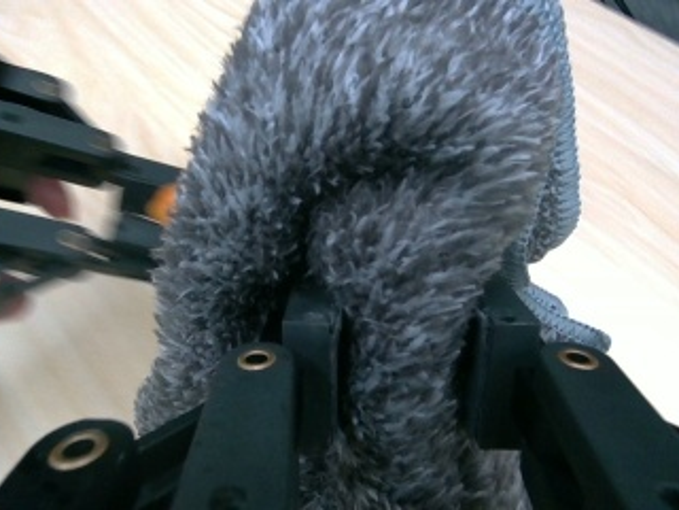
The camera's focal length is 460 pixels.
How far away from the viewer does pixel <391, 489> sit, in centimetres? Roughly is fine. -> Looks like 8 cm.
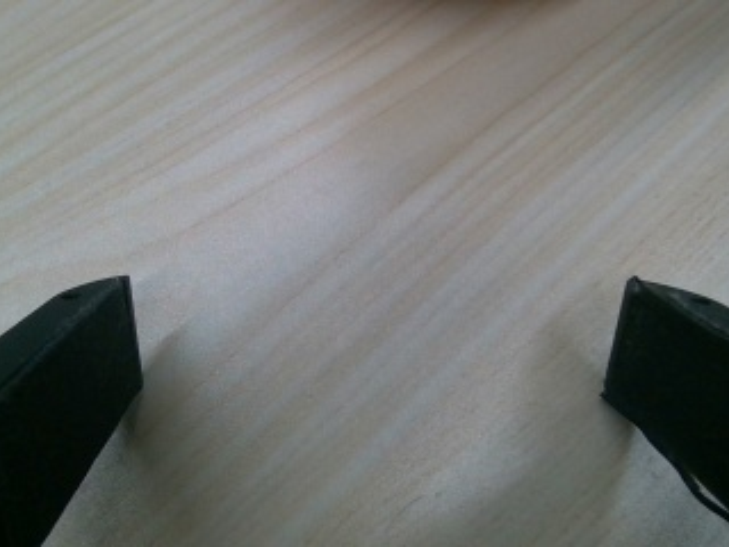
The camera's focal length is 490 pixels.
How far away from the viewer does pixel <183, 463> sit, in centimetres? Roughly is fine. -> Looks like 9 cm.
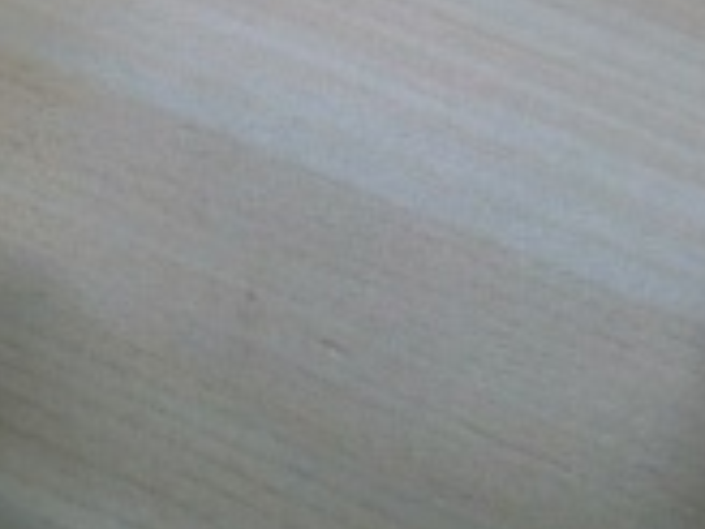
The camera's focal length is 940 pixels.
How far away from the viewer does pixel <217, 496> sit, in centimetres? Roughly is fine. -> Looks like 10 cm.
